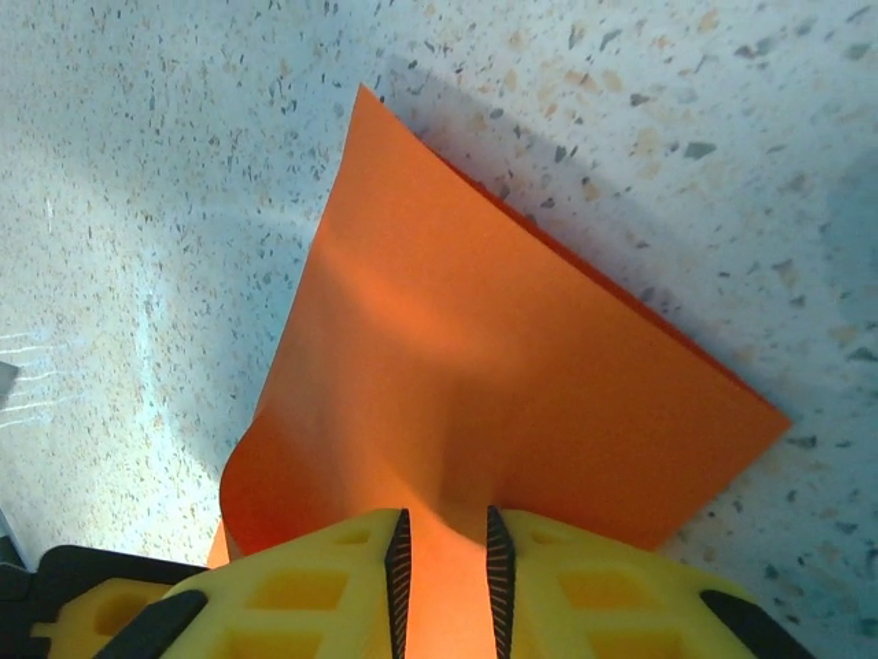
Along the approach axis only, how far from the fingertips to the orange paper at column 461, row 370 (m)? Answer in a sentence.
The gripper's remaining advance to be level with the orange paper at column 461, row 370 is 0.011 meters.
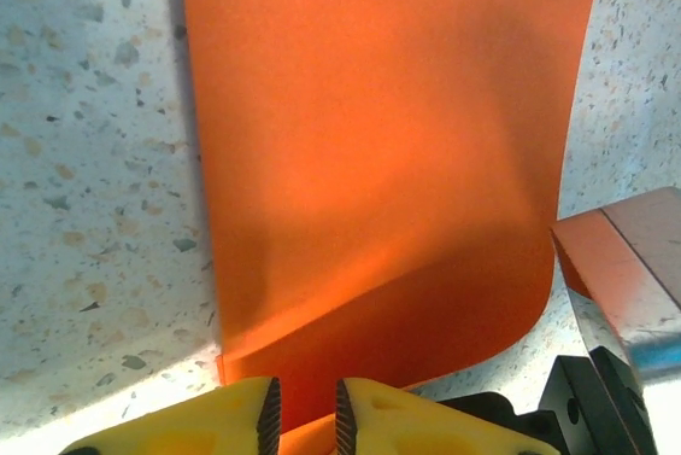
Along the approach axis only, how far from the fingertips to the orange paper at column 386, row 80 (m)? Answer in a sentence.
The gripper's remaining advance to be level with the orange paper at column 386, row 80 is 0.036 meters.
